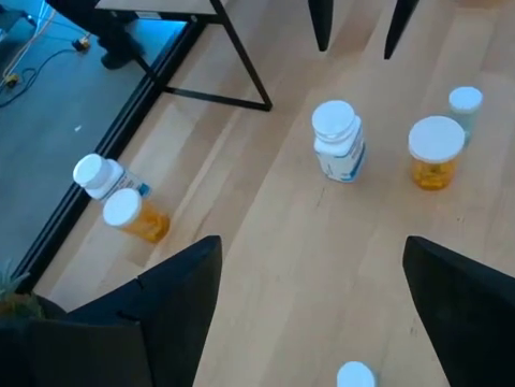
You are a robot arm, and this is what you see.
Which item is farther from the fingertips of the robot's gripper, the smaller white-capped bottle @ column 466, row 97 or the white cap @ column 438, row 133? The smaller white-capped bottle
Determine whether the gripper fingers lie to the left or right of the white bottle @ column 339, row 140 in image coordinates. Left
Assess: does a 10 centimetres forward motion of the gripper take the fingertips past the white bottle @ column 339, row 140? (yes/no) No
